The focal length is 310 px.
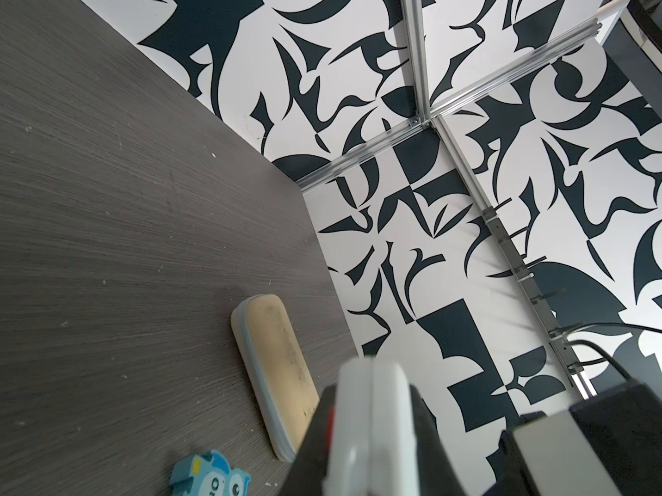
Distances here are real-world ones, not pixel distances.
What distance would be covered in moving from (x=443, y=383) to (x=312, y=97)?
2.311 ft

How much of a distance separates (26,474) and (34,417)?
0.083 feet

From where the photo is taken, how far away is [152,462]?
0.818 feet

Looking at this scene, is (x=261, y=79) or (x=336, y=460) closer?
(x=336, y=460)

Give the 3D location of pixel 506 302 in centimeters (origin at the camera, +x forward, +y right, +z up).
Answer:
(73.0, 43.6, -12.5)

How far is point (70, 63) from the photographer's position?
328 millimetres

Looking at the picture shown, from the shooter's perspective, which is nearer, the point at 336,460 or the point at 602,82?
the point at 336,460

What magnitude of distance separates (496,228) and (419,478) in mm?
797

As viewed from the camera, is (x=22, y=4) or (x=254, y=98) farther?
(x=254, y=98)

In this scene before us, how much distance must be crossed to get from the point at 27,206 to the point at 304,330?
1.290 ft

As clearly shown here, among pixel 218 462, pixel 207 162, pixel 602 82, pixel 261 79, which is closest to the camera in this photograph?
pixel 218 462

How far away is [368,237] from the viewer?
882mm

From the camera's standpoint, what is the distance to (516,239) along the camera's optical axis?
74.0 cm

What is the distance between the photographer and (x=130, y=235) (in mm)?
311

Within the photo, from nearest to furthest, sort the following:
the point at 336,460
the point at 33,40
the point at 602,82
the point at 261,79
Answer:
the point at 336,460
the point at 33,40
the point at 261,79
the point at 602,82

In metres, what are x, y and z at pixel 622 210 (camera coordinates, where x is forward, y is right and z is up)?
(0.668, 0.708, 0.084)

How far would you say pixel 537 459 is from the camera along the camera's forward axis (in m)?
0.097

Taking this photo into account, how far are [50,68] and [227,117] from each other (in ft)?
1.171

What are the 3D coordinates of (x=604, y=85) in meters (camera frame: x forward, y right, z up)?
(0.723, 0.732, 0.406)

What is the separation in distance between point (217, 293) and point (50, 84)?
0.234m

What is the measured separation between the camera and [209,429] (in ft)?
0.997

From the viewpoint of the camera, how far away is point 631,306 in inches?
25.12

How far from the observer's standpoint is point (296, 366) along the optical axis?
15.36 inches
